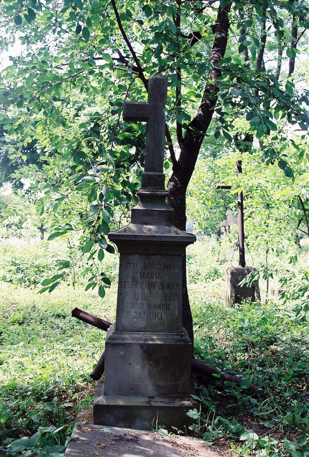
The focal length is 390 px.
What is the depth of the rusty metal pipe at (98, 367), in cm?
391.2
